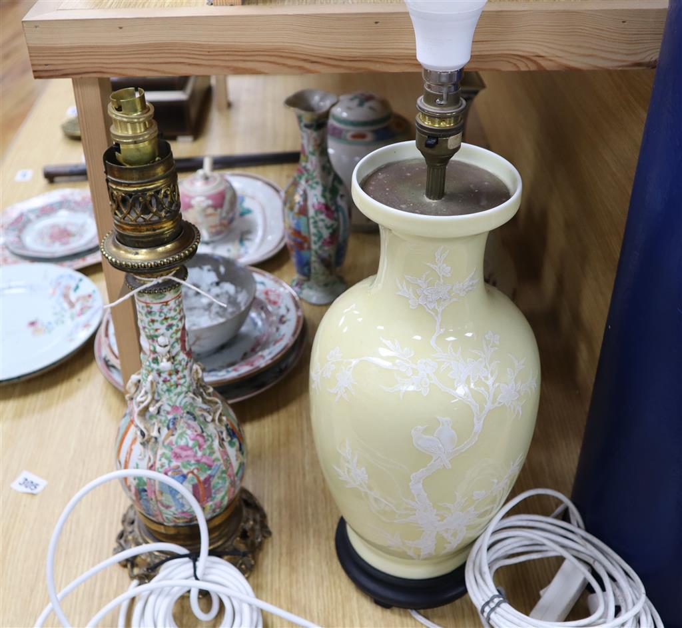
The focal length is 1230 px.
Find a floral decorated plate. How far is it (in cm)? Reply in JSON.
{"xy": [226, 391], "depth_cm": 127.0}
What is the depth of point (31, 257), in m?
1.519
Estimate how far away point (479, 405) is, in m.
0.947
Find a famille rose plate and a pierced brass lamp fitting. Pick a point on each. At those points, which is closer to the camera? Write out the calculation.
Famille rose plate: pixel (248, 342), depth ≈ 132.8 cm
Pierced brass lamp fitting: pixel (144, 195), depth ≈ 95.5 cm
Comparison: 95.5 < 132.8
Answer: pierced brass lamp fitting
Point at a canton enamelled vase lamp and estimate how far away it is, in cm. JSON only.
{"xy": [169, 368], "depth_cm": 103.4}
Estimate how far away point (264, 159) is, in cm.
175.9
